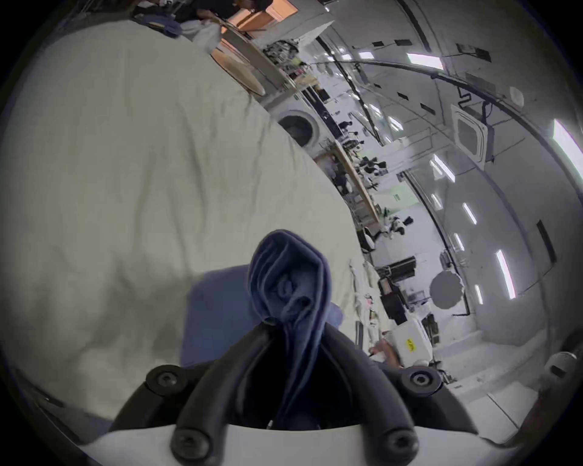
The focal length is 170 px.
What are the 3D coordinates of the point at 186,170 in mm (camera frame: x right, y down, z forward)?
(-185, -111, 256)

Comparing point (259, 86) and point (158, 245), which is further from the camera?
point (259, 86)

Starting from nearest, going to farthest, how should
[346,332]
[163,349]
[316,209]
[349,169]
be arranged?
[163,349], [346,332], [316,209], [349,169]

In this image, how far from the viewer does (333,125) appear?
1.340 meters

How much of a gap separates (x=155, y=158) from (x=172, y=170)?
3.6cm

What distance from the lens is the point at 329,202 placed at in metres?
0.963

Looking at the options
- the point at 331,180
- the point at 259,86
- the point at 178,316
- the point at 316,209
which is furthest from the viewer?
the point at 331,180

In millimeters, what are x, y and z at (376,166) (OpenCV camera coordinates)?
(2298, -1844, 4145)

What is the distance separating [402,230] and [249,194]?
14.769 ft

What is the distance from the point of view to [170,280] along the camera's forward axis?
0.185 meters

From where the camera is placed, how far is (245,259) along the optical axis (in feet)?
1.039

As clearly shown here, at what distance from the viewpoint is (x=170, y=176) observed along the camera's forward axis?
0.226 meters

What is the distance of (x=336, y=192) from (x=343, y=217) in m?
0.275

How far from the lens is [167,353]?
0.456ft

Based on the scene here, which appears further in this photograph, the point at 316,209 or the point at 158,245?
the point at 316,209

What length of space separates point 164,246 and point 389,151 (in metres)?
7.746

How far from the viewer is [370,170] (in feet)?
13.748

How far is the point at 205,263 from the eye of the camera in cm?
24.1

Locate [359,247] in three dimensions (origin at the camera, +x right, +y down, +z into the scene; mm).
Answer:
(521, 109, 1263)

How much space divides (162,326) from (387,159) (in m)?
7.799

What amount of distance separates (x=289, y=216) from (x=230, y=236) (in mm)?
244

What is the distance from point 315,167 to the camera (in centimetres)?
104.0

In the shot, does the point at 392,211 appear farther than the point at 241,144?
Yes
